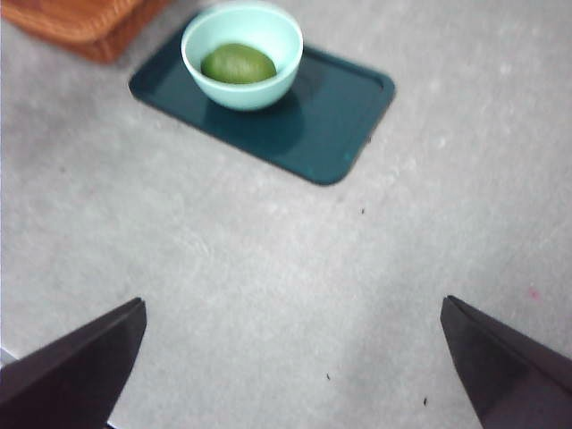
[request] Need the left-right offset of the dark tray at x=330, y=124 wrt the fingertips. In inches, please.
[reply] The side-to-side move that centers the gripper on the dark tray at x=330, y=124 is 1.5 inches right.
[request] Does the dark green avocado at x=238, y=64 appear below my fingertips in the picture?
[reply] Nope.
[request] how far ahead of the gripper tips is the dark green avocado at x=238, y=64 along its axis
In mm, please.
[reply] The dark green avocado at x=238, y=64 lies ahead of the gripper tips, along the gripper axis, by 323 millimeters.
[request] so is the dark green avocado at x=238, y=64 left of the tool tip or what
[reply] yep
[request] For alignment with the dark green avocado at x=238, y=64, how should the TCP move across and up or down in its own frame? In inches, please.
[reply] The sideways and vertical offset from the gripper's axis to the dark green avocado at x=238, y=64 is 2.2 inches left and 2.5 inches up.
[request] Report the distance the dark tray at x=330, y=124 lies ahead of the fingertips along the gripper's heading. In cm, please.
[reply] The forward distance from the fingertips along the gripper's pointing direction to the dark tray at x=330, y=124 is 32.9 centimeters.
